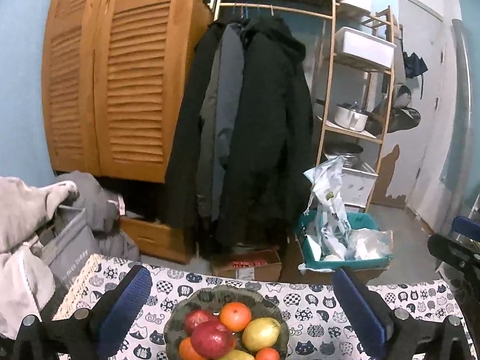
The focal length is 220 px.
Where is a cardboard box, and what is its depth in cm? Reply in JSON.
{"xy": [229, 265], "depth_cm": 92.1}
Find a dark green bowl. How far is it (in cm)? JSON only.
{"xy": [207, 298], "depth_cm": 47.7}
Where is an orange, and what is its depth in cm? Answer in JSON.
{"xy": [187, 353], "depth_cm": 32.8}
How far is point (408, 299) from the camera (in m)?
0.467
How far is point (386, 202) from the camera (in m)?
1.755
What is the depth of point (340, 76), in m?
0.913
